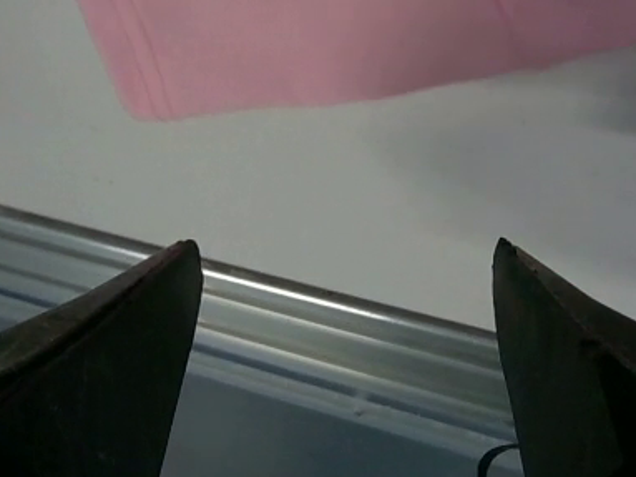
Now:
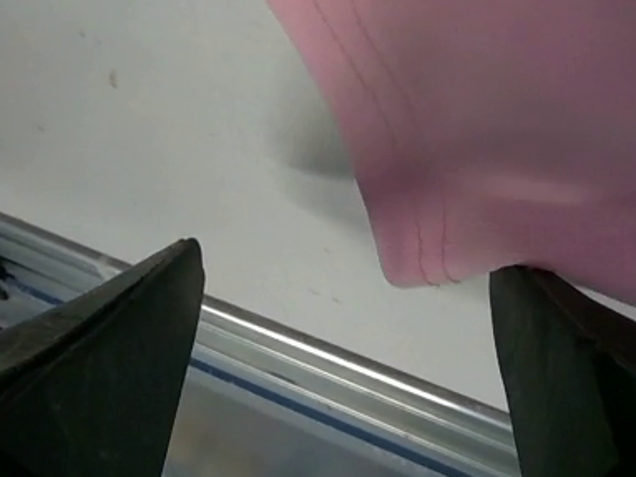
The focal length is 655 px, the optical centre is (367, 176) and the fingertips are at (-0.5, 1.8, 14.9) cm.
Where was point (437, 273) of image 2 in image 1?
[162, 106]
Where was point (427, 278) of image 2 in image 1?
[156, 112]
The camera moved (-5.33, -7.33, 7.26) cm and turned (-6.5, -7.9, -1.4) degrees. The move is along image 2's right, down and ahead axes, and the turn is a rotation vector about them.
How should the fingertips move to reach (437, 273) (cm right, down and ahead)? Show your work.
Match in image 1: (162, 106)
Lens distortion: small
Without the rotation = (162, 106) rotated by (6.5, 7.9, 1.4) degrees = (257, 29)
Shift in y = 29 - 273 = -244 px
Pixels from centre = 29 - 176 = -147 px
Depth = (focal length * move down - pixels from centre * move ahead) / shift = (655 * (-7.33) - (-147) * 7.26) / (-244) = (-4801.15 - (-1067.22)) / (-244) = -3733.93 / (-244) = 15.3 cm
Right of the camera = (x - centre x) * depth / focal length = (437 - 367) * 15.3 / 655 = 1.6 cm
Down from the camera = (y - centre y) * depth / focal length = (273 - 176) * 15.3 / 655 = 2.3 cm
From the fingertips = (right, down, depth) - fingertips = (1.6, 2.3, 15.3) - (-0.5, 1.8, 14.9) = (2.1, 0.5, 0.4) cm
Would closing now pinch that exact spot? maybe
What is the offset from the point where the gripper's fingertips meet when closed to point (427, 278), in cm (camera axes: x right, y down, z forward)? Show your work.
Match in image 1: (156, 112)
Lens distortion: small
Without the rotation = (156, 112) rotated by (6.5, 7.9, 1.4) degrees = (252, 35)
Shift in y = 35 - 278 = -243 px
Pixels from centre = 35 - 176 = -141 px
Depth = (focal length * move down - pixels from centre * move ahead) / shift = (655 * (-7.33) - (-141) * 7.26) / (-243) = (-4801.15 - (-1023.66)) / (-243) = -3777.49 / (-243) = 15.5 cm
Right of the camera = (x - centre x) * depth / focal length = (427 - 367) * 15.5 / 655 = 1.4 cm
Down from the camera = (y - centre y) * depth / focal length = (278 - 176) * 15.5 / 655 = 2.4 cm
From the fingertips = (right, down, depth) - fingertips = (1.4, 2.4, 15.5) - (-0.5, 1.8, 14.9) = (1.9, 0.6, 0.6) cm
Would closing now pinch that exact spot? yes
